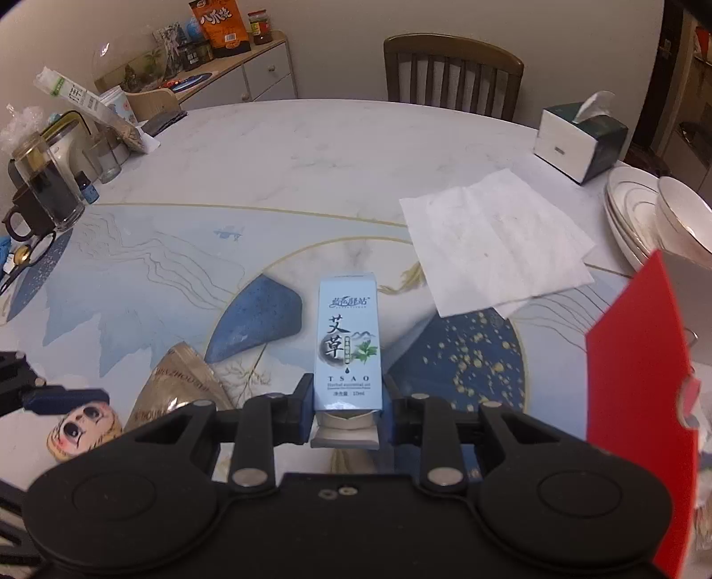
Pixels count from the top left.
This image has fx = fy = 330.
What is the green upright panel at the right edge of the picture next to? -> The panel is red, not green; it's by the white dishes.
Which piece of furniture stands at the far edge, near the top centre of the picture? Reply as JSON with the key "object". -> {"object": "chair"}
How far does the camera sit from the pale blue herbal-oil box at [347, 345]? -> 139 mm.
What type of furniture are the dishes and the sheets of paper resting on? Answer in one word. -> Table
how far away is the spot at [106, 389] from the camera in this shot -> 235 mm.
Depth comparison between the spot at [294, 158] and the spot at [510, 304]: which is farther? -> The spot at [294, 158].
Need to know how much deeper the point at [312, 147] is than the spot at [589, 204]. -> 96 mm.
